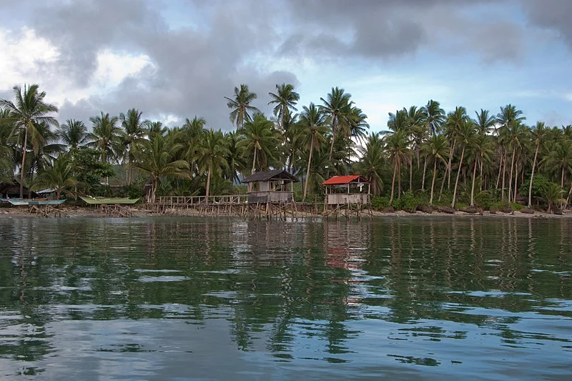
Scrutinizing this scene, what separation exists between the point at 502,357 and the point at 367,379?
1983 millimetres

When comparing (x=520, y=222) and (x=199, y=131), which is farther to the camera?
(x=199, y=131)

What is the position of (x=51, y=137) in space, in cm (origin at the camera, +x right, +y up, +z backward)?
(-2615, 589, -5800)

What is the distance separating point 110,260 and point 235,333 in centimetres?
971

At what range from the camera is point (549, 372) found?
6.00m

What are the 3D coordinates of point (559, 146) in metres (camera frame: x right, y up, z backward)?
(36.26, 5.78, -69.06)

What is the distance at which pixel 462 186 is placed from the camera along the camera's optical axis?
73312mm

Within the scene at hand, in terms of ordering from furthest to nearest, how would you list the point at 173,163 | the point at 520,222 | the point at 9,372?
the point at 173,163, the point at 520,222, the point at 9,372

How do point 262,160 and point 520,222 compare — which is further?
point 262,160

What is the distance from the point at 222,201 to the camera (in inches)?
2240

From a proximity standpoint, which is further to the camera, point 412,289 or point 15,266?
point 15,266

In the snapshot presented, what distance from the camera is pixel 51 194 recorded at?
193 feet

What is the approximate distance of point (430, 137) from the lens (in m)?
66.5

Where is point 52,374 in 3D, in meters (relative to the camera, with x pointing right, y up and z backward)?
(-2.66, -2.10, -5.93)

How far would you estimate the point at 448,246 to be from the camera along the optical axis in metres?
21.8

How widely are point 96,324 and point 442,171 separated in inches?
2807

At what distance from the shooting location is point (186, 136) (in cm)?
6378

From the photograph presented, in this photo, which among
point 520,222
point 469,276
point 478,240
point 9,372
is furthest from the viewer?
point 520,222

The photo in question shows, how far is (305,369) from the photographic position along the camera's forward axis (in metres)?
6.07

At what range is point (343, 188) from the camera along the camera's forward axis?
54062 mm

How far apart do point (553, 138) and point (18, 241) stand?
72.8m

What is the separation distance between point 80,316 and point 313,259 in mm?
9061

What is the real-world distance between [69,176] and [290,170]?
2799cm
